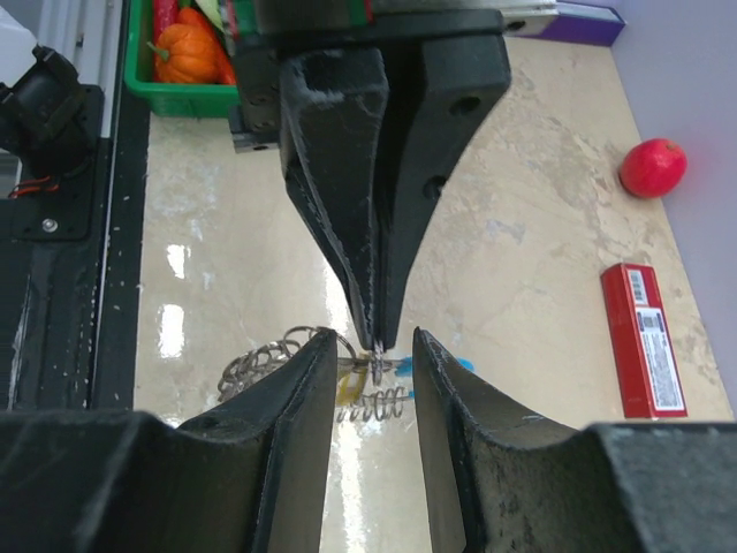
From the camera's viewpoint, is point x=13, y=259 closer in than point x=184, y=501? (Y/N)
N

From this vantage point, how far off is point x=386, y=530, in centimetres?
44.8

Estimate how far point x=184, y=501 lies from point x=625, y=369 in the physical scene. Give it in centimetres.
59.6

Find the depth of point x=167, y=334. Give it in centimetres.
46.8

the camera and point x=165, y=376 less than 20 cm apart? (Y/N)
N

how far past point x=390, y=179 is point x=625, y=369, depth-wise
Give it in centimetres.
40.8

